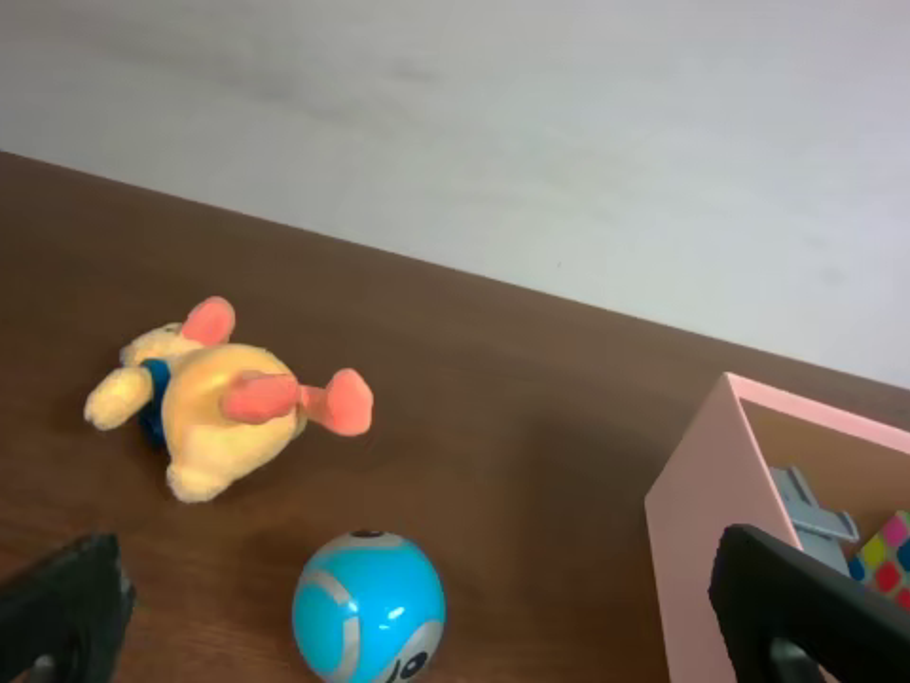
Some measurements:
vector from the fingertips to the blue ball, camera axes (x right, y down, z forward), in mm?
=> -20, 55, 121
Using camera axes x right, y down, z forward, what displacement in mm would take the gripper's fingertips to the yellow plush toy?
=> -94, -9, 181
